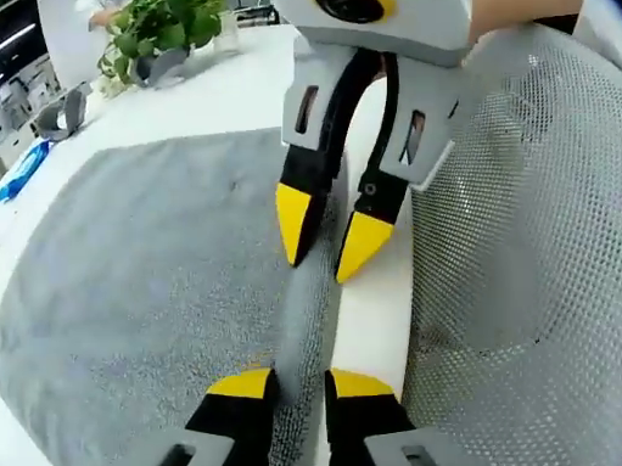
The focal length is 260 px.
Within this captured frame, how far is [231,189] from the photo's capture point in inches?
7.80

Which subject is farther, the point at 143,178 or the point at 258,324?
the point at 143,178

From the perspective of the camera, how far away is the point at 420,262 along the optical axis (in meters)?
0.164

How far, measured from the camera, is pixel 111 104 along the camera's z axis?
0.453 m

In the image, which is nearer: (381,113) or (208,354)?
(208,354)

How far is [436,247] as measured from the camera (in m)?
0.165

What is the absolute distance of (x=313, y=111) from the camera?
0.122 m

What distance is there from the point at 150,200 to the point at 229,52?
672mm

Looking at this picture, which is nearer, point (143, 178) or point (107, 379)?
point (107, 379)

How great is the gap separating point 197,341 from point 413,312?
12.7 cm

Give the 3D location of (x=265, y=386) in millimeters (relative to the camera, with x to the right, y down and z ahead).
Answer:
(-18, 62, 90)

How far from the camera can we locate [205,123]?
28.6cm

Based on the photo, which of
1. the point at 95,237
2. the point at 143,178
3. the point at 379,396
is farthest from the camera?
the point at 143,178

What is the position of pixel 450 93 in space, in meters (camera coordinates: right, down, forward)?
(0.061, -0.063, 0.090)

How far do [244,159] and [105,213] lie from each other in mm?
147

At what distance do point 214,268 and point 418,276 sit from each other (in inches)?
5.16

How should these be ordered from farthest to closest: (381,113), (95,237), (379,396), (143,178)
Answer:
1. (381,113)
2. (143,178)
3. (95,237)
4. (379,396)

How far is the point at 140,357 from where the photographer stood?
11.3 cm

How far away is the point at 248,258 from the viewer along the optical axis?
6.16 inches

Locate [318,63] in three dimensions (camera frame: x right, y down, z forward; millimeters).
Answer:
(4, -88, 113)

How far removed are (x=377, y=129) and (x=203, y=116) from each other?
22.4 cm

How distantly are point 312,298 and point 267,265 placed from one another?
34 millimetres

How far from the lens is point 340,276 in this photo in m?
0.143
